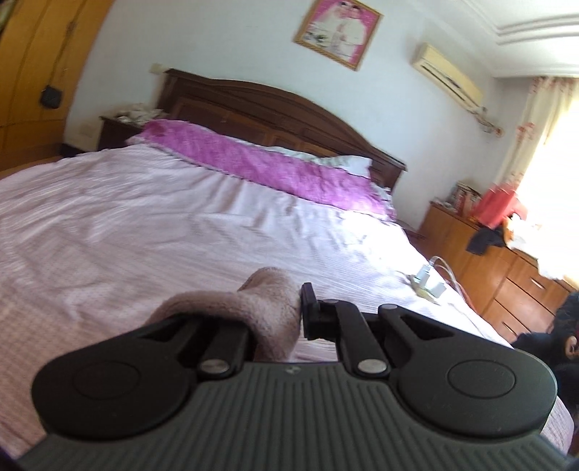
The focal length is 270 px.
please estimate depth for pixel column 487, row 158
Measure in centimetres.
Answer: 239.2 centimetres
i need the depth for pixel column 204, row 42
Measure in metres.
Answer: 1.719 metres
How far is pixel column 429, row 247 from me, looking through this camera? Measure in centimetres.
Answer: 233.9 centimetres
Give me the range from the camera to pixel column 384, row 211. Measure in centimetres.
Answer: 189.9 centimetres
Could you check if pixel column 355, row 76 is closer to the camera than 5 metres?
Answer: yes
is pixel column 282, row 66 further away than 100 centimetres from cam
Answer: yes
